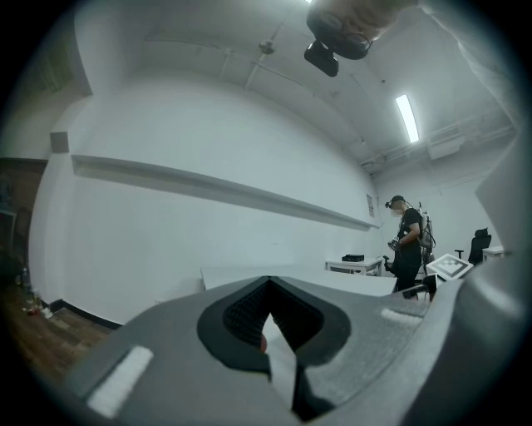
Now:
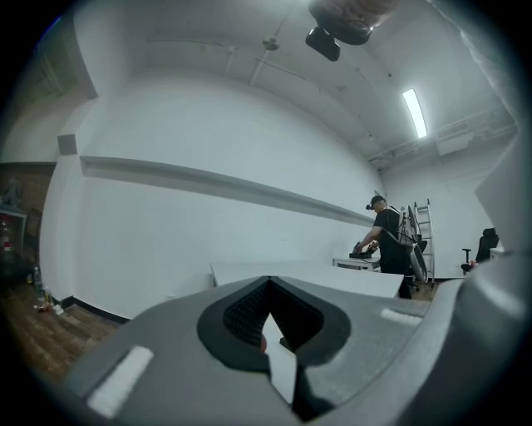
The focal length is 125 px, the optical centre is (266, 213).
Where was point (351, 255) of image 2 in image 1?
[344, 259]
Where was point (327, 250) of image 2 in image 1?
[319, 253]
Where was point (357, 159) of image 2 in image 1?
[350, 164]
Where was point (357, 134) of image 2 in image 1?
[350, 139]
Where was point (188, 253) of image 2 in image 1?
[178, 257]
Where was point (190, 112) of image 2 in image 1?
[184, 114]
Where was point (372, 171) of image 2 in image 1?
[364, 176]
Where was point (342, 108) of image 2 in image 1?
[336, 113]
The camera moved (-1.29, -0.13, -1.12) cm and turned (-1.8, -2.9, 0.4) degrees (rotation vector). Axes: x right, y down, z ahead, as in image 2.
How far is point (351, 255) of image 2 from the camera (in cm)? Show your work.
Same point in image 1: (344, 259)
Lens distortion: too large to triangulate
Estimated depth ≈ 135.3 cm
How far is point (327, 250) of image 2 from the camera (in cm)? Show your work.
Same point in image 1: (319, 253)
Lens distortion: small
With the camera's turn undone = (319, 253) rotated by (1.8, 2.9, -0.4) degrees = (326, 249)
Parallax in x = 326 − 327 = -1 px, too small to triangulate
Estimated depth ≈ 141.5 cm
